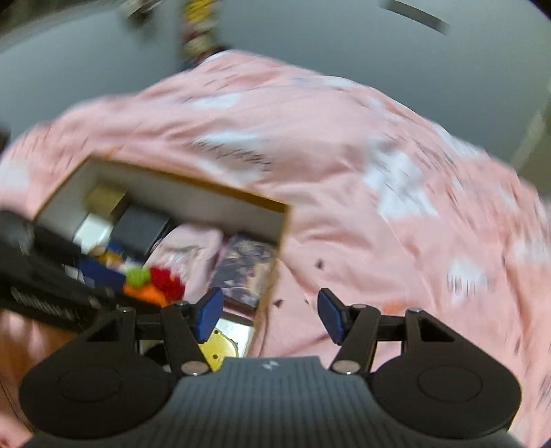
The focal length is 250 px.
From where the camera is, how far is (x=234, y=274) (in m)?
0.30

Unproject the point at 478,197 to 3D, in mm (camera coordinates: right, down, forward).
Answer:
(582, -97, 548)

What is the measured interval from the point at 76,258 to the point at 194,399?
18.1cm

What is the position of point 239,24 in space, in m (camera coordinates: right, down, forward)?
(-0.240, -1.560, 1.475)

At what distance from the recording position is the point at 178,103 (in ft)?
1.74

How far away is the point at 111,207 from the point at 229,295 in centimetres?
21.3

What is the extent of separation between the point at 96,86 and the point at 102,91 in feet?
0.22

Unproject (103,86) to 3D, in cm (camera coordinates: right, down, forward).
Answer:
(-102.8, -89.1, 114.7)

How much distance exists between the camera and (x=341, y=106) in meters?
0.49

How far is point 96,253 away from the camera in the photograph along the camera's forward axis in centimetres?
26.3

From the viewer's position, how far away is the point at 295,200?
0.42 m

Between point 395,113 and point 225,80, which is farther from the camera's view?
point 395,113

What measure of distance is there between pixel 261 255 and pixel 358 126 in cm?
32.7

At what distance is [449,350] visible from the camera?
0.178 feet

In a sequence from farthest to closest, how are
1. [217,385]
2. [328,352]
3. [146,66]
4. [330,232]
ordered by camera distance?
[146,66]
[330,232]
[328,352]
[217,385]

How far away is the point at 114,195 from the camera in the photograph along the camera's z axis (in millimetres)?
329

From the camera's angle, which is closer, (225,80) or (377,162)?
(377,162)

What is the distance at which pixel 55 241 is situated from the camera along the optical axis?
148mm

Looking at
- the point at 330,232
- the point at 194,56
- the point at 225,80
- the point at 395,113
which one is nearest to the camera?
the point at 330,232

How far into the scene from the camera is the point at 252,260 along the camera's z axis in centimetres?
31.9

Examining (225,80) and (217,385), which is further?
(225,80)

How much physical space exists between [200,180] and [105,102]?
496 mm

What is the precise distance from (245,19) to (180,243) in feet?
6.35
